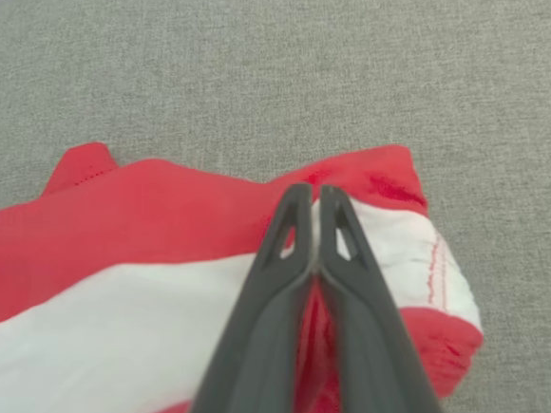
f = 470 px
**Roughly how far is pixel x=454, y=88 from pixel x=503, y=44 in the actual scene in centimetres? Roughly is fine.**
3

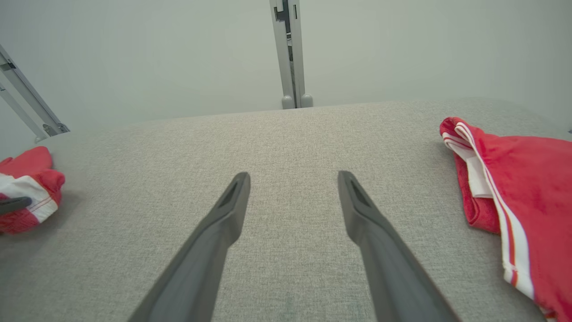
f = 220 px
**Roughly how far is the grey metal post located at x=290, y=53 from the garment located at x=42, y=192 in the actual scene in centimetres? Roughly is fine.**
68

